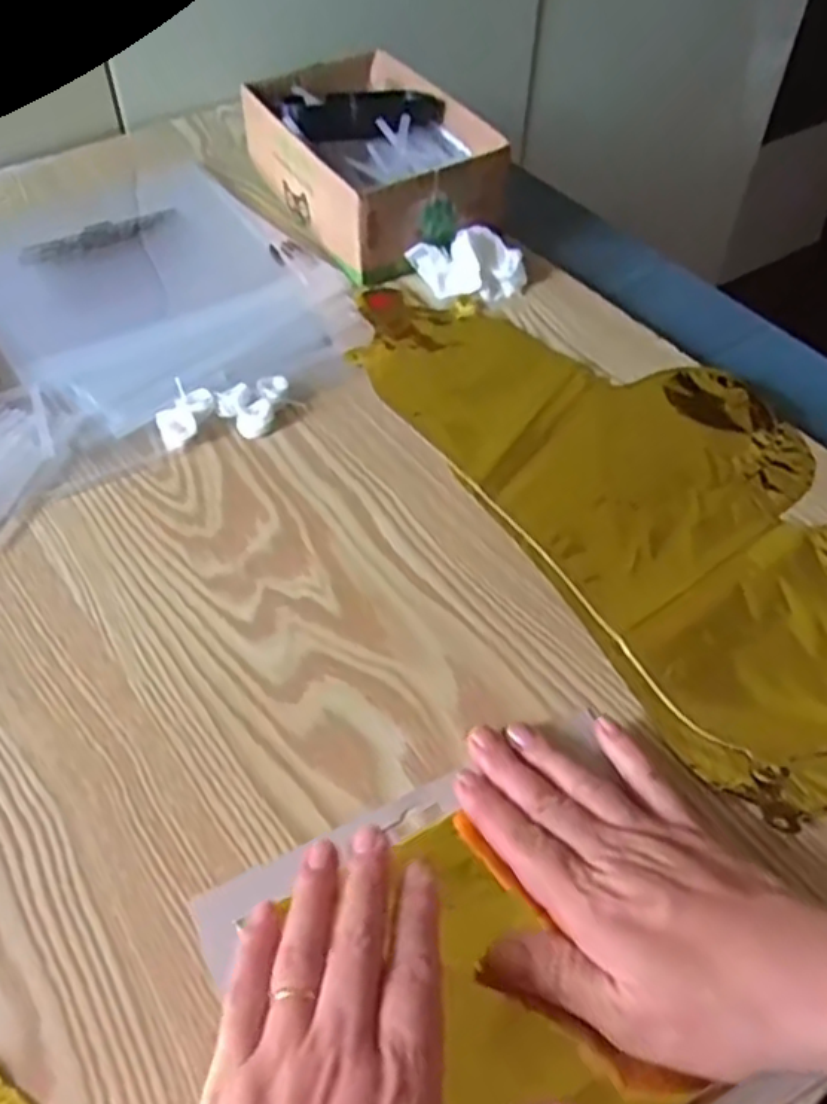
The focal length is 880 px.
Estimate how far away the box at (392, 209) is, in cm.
65.3
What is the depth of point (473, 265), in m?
0.589
